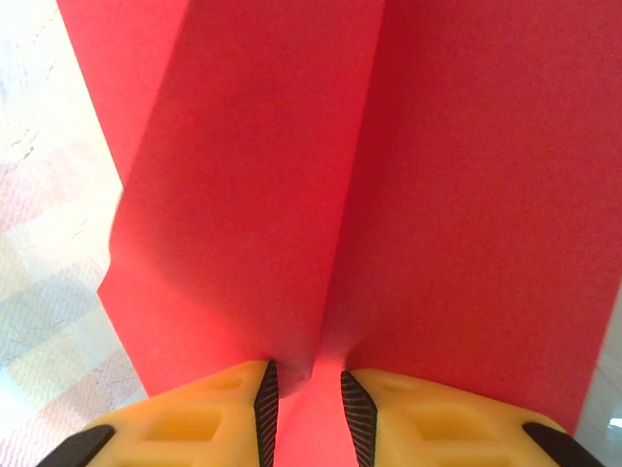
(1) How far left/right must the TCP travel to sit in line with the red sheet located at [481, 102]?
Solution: right by 2 centimeters
